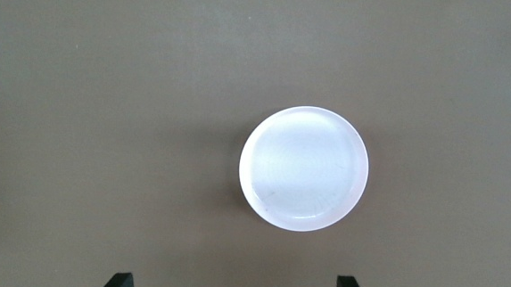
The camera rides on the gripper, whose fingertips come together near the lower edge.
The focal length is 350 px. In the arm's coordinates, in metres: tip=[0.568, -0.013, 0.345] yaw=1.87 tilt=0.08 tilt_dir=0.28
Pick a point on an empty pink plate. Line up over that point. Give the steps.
Empty pink plate: at (303, 168)
Going straight down, the gripper lands at: (251, 153)
Offset right in the image: about 0.077 m
Offset up in the image: about -0.024 m
Image right, in the arm's axes = (cos(yaw), sin(yaw)) = (cos(1.87), sin(1.87)) = (-0.295, 0.956)
Image up, in the arm's axes = (-sin(yaw), cos(yaw)) = (-0.956, -0.295)
Move = offset right * image right + offset up * image up = 0.077 * (-0.295, 0.956) + (-0.024) * (-0.956, -0.295) = (0.000, 0.081) m
Goal = tip + move = (0.568, -0.013) + (0.000, 0.081) = (0.568, 0.068) m
Distance to move = sqrt(0.000^2 + 0.081^2) = 0.081 m
Lined up to begin with (within 0.02 m)? 0.081 >= 0.02, so no
